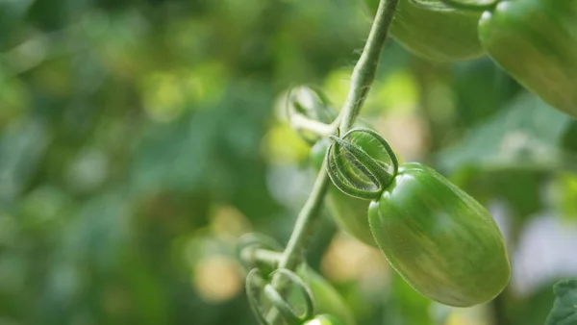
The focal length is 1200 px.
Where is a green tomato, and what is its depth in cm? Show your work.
Pixel: (439, 237)
Opposite edges: (388, 186), (495, 295)
Size in the image = √((495 − 388)² + (295 − 186)²) = 153 px
True size ≈ 3.7 cm
Depth = focal length × true size / size in the image = 1200 × 3.7 / 153 = 29.0 cm
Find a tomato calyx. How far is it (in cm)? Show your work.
Pixel: (362, 163)
Opposite edges: (333, 136), (385, 187)
Size in the image = √((385 − 333)² + (187 − 136)²) = 73 px
True size ≈ 1.8 cm
Depth = focal length × true size / size in the image = 1200 × 1.8 / 73 = 29.6 cm
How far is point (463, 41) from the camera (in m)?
0.321
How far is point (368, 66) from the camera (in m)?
0.297
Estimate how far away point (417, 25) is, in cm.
31.7
